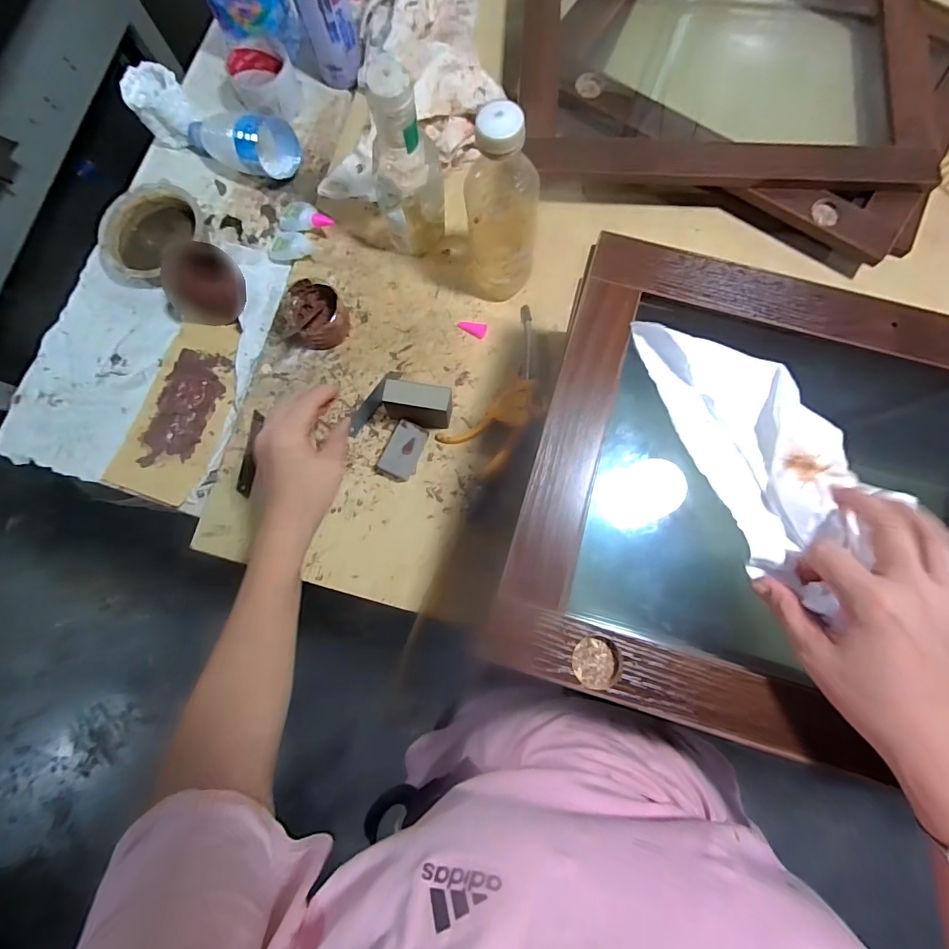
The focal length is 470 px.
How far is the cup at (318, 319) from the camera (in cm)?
54.8
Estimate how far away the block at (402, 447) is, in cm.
52.7
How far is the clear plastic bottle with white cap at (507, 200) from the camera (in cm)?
46.9
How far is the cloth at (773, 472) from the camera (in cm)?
33.6
